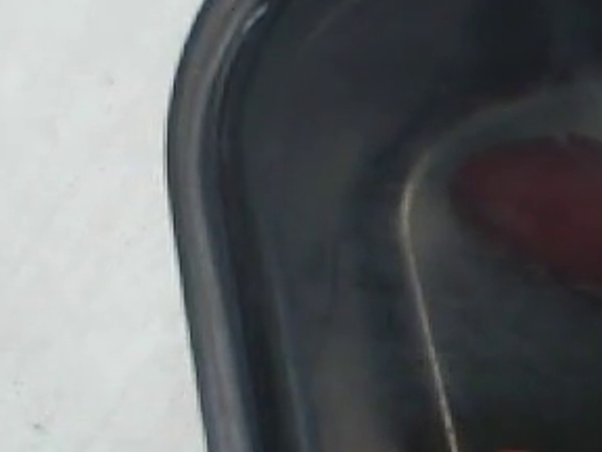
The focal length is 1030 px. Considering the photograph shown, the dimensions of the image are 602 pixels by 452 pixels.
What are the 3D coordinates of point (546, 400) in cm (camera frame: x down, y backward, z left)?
(3.1, -18.1, -4.4)

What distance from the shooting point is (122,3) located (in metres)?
0.23

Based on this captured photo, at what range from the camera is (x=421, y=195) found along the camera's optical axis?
0.20m

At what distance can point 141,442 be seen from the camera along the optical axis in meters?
0.21

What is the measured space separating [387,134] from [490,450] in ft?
0.20

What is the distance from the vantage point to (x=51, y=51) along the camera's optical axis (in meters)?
0.23

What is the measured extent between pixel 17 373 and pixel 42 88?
6.1cm

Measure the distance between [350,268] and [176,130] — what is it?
4.9cm

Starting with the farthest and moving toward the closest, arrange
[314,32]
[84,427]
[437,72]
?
[84,427]
[437,72]
[314,32]

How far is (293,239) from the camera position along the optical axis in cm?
16.2

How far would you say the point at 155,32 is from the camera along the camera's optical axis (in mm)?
227

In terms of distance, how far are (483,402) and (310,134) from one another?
0.06 meters

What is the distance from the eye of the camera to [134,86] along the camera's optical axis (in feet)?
0.74

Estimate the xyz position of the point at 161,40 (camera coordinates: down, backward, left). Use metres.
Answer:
(-0.039, -0.226, 0.029)

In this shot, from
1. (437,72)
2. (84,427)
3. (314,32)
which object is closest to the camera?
(314,32)

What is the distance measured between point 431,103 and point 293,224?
0.130ft

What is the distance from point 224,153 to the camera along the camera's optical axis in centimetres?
14.7

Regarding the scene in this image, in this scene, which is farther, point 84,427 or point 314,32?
point 84,427

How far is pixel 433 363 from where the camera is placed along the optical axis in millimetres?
188

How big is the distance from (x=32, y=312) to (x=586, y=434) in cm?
11.7

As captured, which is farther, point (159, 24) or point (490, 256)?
point (159, 24)

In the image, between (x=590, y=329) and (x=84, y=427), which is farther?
(x=84, y=427)

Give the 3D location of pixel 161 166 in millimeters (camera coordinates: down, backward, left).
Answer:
(-12, -221, 29)
